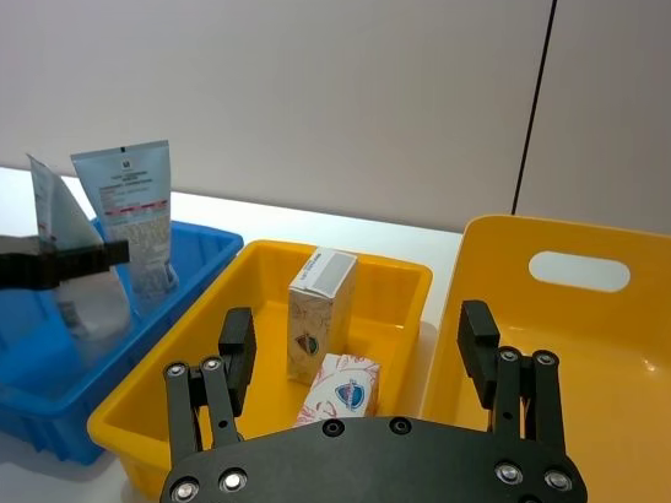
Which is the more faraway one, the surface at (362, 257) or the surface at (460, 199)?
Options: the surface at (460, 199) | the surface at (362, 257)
the surface at (460, 199)
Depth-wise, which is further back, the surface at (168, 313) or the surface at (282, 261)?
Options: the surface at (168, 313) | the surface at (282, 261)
the surface at (282, 261)
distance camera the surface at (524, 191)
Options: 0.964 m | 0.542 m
0.542 m
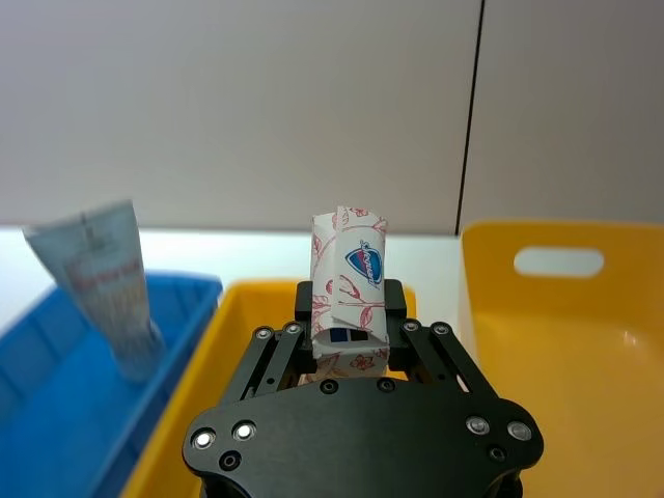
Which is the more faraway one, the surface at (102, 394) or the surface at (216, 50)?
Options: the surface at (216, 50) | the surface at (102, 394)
the surface at (216, 50)
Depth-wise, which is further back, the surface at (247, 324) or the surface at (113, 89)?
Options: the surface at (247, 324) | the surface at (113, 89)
the surface at (113, 89)
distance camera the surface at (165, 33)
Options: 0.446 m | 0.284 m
0.446 m
